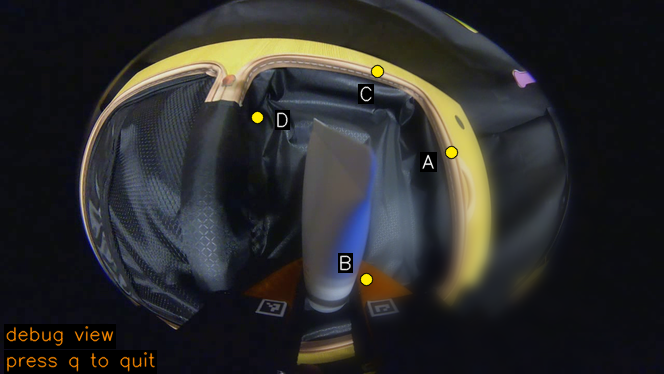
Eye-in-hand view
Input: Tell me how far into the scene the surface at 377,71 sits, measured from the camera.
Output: ~138 mm
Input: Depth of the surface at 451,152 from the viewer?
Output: ~143 mm
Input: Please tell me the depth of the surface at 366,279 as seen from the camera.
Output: ~91 mm
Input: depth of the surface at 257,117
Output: ~127 mm
